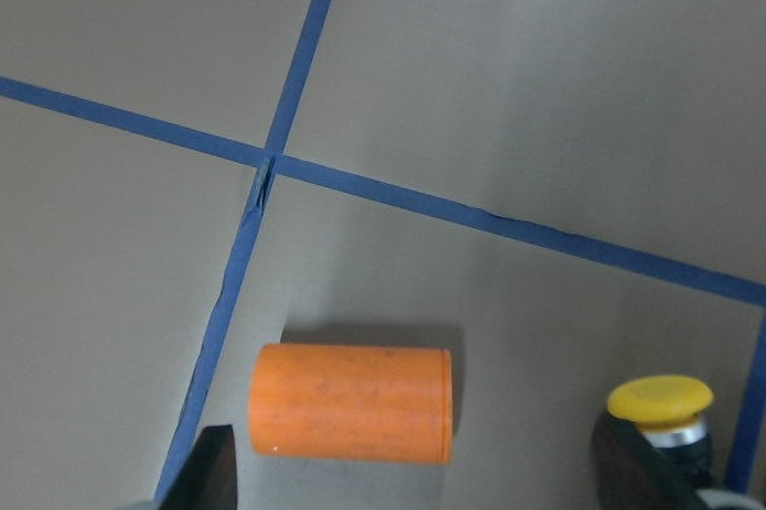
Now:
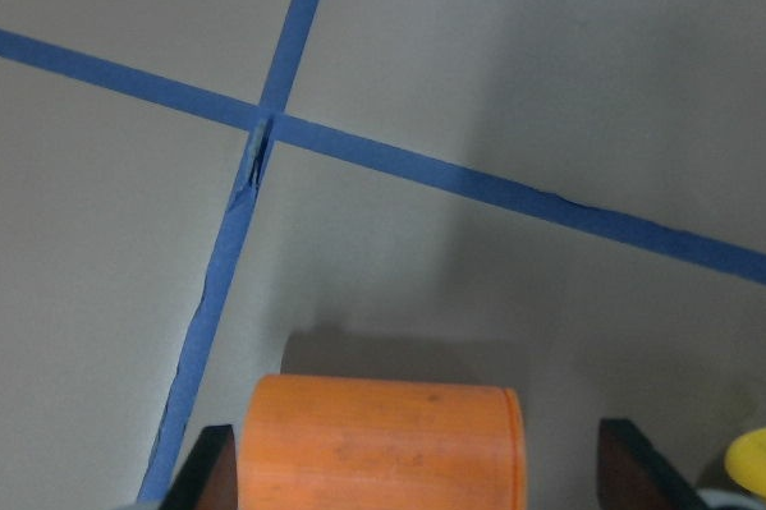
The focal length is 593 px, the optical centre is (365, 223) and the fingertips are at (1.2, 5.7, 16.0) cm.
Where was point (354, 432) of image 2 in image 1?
[331, 375]
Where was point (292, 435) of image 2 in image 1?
[285, 380]
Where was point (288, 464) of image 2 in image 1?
[283, 400]
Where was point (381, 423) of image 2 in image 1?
[350, 369]
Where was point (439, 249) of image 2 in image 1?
[398, 252]
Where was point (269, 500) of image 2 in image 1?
[269, 426]
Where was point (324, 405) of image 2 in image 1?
[309, 359]
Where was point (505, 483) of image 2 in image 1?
[437, 409]
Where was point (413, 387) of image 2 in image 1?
[376, 348]
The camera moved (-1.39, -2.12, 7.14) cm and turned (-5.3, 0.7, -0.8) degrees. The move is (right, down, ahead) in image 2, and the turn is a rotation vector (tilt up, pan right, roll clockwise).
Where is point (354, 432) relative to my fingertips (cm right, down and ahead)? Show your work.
Match in image 1: (331, 375)
Lens distortion: small
Corrected for the turn = (331, 375) rotated by (5.3, -0.7, 0.8) degrees = (323, 317)
Shift in y = 317 - 432 = -115 px
Pixels from centre = 317 - 223 = 94 px
Depth = (focal length · move down - pixels from centre · move ahead) / shift = (593 · (-2.12) - 94 · 7.14) / (-115) = (-1257.16 - 671.16) / (-115) = -1928.32 / (-115) = 16.8 cm
Right of the camera = (x - centre x) · depth / focal length = (354 - 365) · 16.8 / 593 = -0.3 cm
Down from the camera = (y - centre y) · depth / focal length = (432 - 223) · 16.8 / 593 = 5.9 cm
From the fingertips = (right, down, depth) - fingertips = (-0.3, 5.9, 16.8) - (1.2, 5.7, 16.0) = (-1.5, 0.2, 0.8) cm
Between the fingers? maybe
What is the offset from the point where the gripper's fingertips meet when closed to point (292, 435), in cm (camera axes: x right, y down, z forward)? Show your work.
Match in image 1: (285, 380)
Lens distortion: small
Corrected for the turn = (285, 380) rotated by (5.3, -0.7, 0.8) degrees = (277, 322)
Shift in y = 322 - 435 = -113 px
Pixels from centre = 322 - 223 = 99 px
Depth = (focal length · move down - pixels from centre · move ahead) / shift = (593 · (-2.12) - 99 · 7.14) / (-113) = (-1257.16 - 706.86) / (-113) = -1964.02 / (-113) = 17.4 cm
Right of the camera = (x - centre x) · depth / focal length = (292 - 365) · 17.4 / 593 = -2.1 cm
Down from the camera = (y - centre y) · depth / focal length = (435 - 223) · 17.4 / 593 = 6.2 cm
From the fingertips = (right, down, depth) - fingertips = (-2.1, 6.2, 17.4) - (1.2, 5.7, 16.0) = (-3.3, 0.5, 1.4) cm
Between the fingers? maybe
